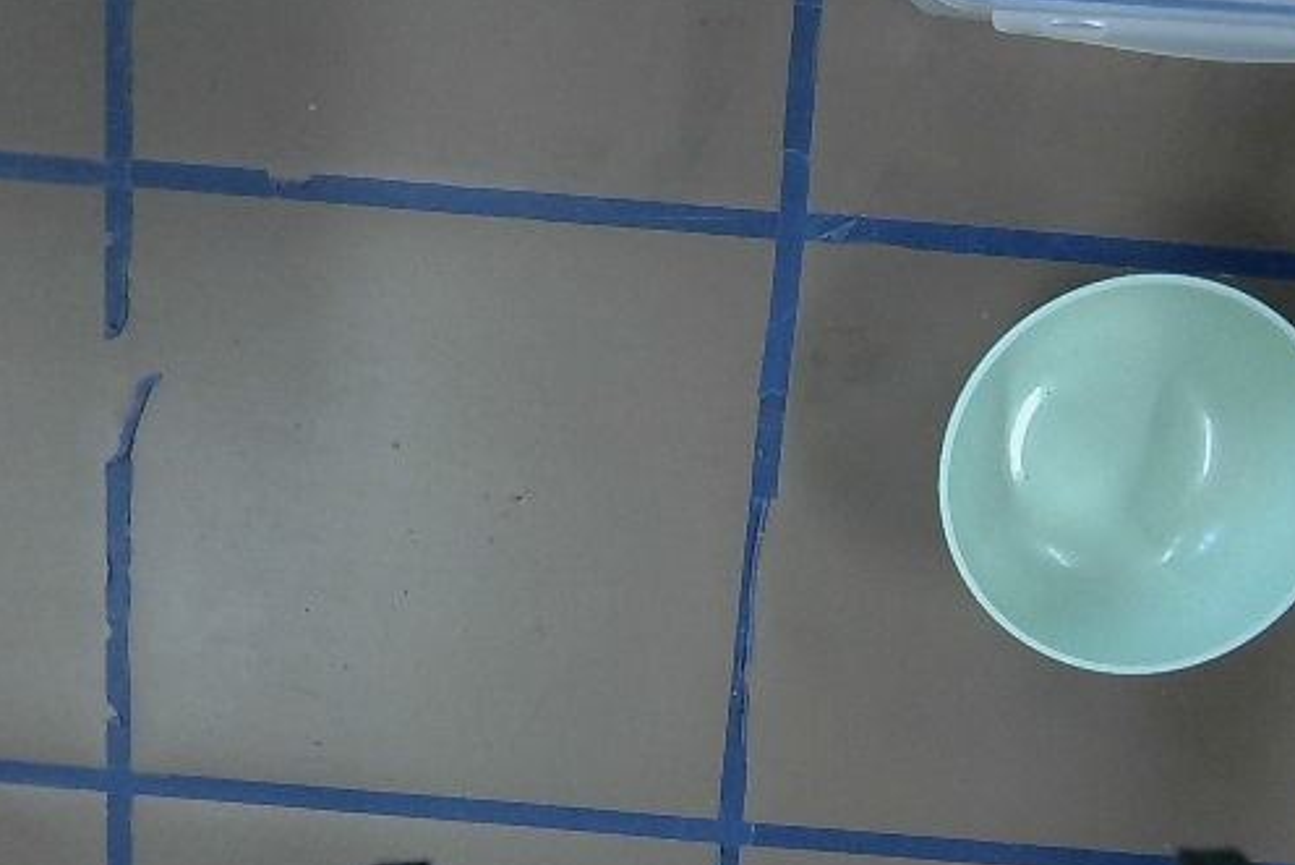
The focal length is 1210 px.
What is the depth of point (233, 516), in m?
0.47
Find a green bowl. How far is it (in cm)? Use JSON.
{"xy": [1147, 458], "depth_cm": 45.0}
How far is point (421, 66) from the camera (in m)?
0.44
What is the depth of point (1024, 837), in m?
0.49
